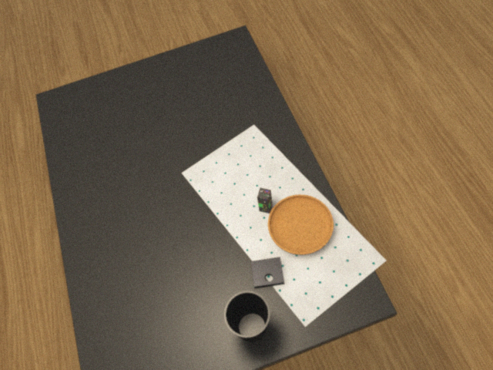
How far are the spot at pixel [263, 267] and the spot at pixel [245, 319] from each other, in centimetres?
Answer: 11.0 cm.
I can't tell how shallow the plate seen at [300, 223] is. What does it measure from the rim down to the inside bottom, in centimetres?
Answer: 1.6 cm.
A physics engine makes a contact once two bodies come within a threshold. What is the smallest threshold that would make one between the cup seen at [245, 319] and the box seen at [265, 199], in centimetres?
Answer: 21.0 cm.
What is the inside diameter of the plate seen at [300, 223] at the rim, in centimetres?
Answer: 13.1 cm.
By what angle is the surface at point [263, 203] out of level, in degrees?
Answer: 90°.
